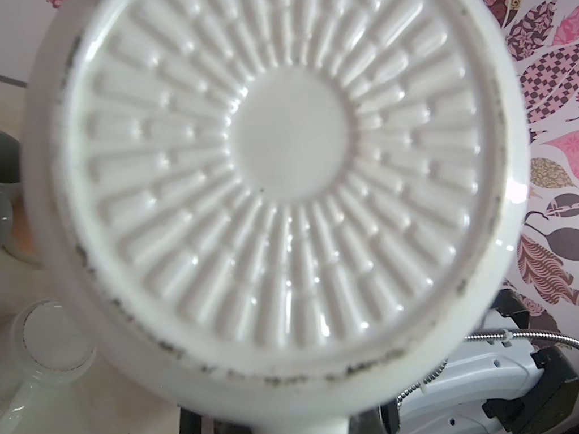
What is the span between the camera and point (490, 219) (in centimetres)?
6.4

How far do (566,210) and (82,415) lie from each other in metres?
0.756

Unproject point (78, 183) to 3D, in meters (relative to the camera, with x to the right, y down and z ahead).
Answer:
(-0.034, -0.005, 0.061)

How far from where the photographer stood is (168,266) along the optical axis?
0.064 metres

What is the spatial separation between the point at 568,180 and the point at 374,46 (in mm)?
731

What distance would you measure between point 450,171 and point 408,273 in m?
0.018

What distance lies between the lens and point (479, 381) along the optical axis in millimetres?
337

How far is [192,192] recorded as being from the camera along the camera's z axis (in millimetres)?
67

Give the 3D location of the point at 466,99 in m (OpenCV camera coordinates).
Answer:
(0.032, -0.020, 0.066)

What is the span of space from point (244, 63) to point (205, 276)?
3.6cm

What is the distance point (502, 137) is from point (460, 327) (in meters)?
0.031

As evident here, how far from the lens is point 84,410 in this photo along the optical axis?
44.8 centimetres

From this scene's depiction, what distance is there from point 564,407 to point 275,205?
16.58 inches

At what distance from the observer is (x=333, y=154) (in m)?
0.069

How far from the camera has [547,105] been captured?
63.9cm

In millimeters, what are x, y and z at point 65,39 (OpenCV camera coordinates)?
(-37, -28, 61)

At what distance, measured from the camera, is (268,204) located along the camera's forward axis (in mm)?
69

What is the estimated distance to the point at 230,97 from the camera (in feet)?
0.224
